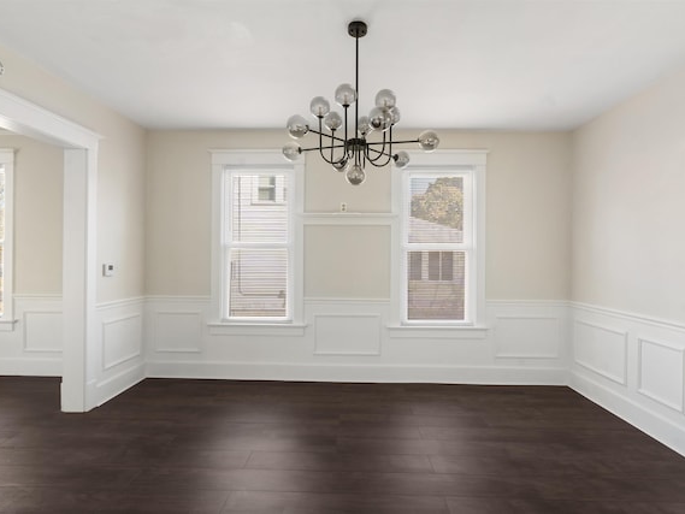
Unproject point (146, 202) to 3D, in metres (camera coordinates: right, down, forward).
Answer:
(-2.16, -0.60, 4.72)

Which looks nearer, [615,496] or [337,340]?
[615,496]

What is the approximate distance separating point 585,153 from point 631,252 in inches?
48.0

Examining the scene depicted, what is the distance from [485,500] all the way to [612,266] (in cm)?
251

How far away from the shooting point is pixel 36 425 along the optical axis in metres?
3.44

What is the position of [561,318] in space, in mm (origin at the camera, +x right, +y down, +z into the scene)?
(2366, 663, 4524)

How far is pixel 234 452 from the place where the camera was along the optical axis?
117 inches

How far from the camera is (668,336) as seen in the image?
3.09m

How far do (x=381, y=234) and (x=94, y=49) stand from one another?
115 inches

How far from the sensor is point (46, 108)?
3.24 m

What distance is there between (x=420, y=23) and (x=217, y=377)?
3.94 meters

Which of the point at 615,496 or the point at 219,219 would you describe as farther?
the point at 219,219

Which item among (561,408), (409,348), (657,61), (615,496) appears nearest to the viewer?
(615,496)

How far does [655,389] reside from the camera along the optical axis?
3223mm

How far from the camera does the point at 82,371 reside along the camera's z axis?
12.2 feet

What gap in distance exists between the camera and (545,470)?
8.89ft

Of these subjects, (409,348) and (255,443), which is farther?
(409,348)

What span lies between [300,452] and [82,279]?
239 centimetres

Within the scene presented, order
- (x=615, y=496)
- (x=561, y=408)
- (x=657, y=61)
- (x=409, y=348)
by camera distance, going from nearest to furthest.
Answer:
(x=615, y=496), (x=657, y=61), (x=561, y=408), (x=409, y=348)

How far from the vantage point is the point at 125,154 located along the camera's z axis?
14.2 ft

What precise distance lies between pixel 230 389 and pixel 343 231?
6.58ft

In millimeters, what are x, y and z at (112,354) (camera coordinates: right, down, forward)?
(-2212, 939, 4131)

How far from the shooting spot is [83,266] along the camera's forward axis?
370 cm
